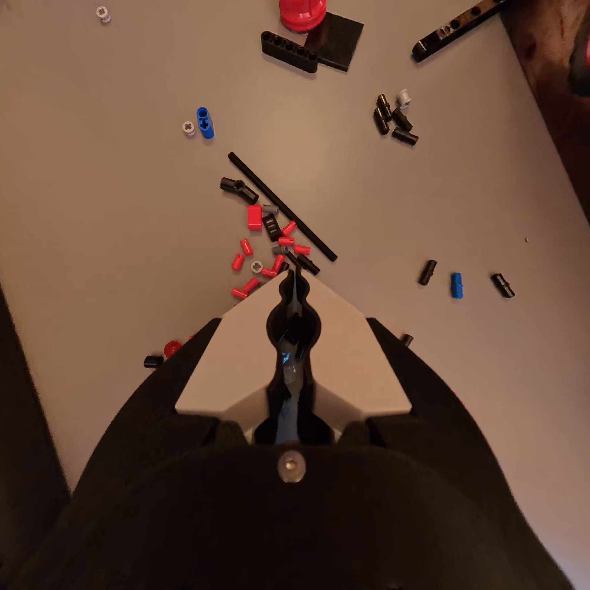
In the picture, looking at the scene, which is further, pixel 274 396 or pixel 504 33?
pixel 504 33

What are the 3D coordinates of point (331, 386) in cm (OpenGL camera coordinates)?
(1.0, -2.6, -6.9)

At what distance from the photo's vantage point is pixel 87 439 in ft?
0.493

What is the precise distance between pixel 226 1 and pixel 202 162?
11.2 cm

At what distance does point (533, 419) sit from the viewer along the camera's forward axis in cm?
15.1

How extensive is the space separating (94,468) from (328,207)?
0.156m

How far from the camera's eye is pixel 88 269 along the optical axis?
0.157 metres

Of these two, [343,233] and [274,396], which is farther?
[343,233]

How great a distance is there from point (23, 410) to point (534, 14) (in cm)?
38.2

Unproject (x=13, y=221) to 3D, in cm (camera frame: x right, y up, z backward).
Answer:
(-18.0, 4.7, -15.8)

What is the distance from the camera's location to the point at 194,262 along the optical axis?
0.517ft

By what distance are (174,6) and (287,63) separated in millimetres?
86

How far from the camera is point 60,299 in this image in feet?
0.510

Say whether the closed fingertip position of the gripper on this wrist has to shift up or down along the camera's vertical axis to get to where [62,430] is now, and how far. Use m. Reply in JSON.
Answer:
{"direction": "down", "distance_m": 0.097}

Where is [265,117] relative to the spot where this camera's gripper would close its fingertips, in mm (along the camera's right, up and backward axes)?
(-20, 102, -10)

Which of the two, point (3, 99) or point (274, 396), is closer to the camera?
point (274, 396)

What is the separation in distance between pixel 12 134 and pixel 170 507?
0.245 m

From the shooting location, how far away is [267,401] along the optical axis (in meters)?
0.071

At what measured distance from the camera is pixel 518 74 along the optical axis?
0.164m

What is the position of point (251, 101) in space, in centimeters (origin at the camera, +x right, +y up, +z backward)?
(-2.9, 12.8, -16.3)

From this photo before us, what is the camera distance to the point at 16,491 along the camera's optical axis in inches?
5.28

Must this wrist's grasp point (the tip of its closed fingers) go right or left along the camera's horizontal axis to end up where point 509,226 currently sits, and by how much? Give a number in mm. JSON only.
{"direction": "right", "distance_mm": 136}

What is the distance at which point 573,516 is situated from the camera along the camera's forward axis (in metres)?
0.148

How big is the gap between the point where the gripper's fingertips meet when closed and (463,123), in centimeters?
14.7

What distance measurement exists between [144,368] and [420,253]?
0.188 meters
